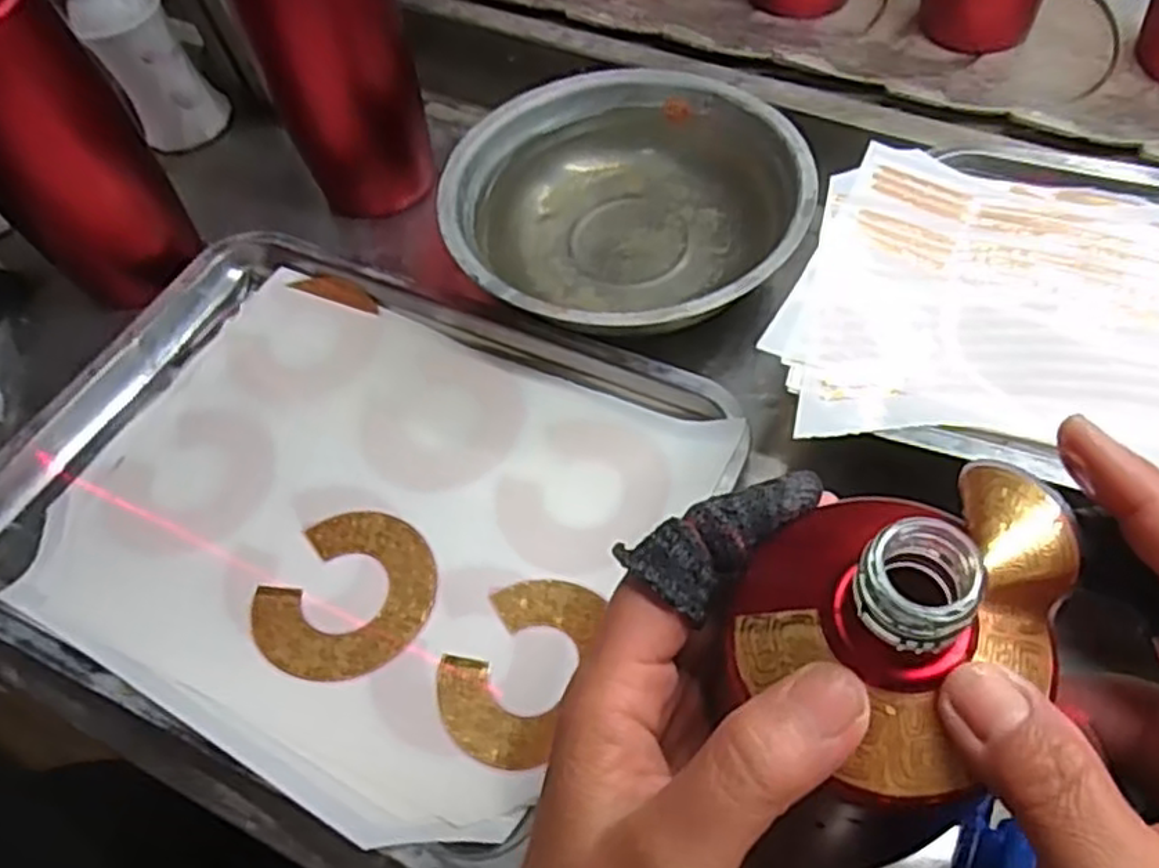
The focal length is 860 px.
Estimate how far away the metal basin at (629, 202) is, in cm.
48.7
